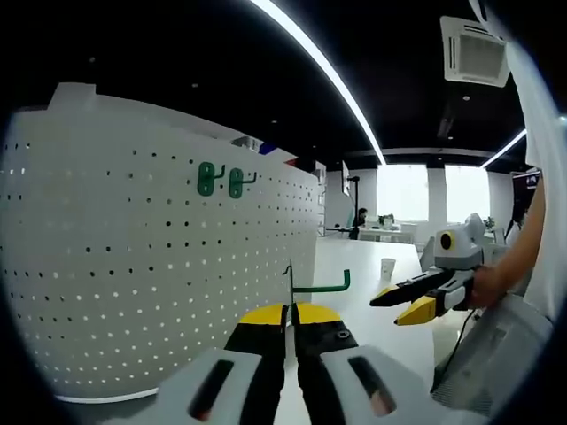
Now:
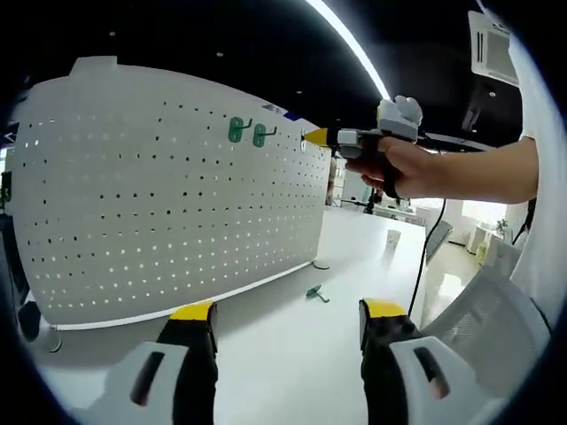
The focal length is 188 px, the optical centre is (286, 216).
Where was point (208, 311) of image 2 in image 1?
on the gripper
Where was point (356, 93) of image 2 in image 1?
[330, 117]
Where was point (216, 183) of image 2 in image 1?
[188, 251]
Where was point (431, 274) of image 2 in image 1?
hidden
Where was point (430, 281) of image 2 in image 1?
hidden
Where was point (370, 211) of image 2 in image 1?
[355, 236]
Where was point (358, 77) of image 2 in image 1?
[331, 100]
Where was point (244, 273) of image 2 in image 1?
hidden
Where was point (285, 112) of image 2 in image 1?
[261, 143]
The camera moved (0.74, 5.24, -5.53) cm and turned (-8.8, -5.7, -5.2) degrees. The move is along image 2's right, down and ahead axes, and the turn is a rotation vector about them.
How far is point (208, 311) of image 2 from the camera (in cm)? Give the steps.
Same point in image 1: it moves with the camera, so can't triangulate
Estimated depth ≈ 9.2 cm
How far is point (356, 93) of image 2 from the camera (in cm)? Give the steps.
Same point in image 1: (330, 117)
Lens distortion: too large to triangulate
Estimated depth ≈ 280.1 cm
